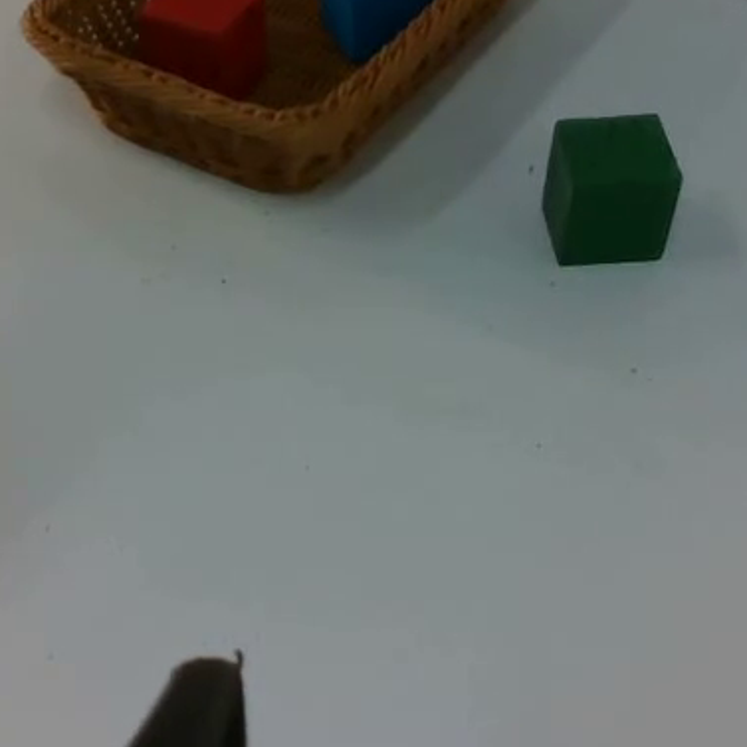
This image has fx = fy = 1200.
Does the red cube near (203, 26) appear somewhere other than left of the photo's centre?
no
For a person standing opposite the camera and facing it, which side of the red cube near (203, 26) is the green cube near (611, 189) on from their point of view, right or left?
left
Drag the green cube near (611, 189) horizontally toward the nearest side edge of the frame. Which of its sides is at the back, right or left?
left
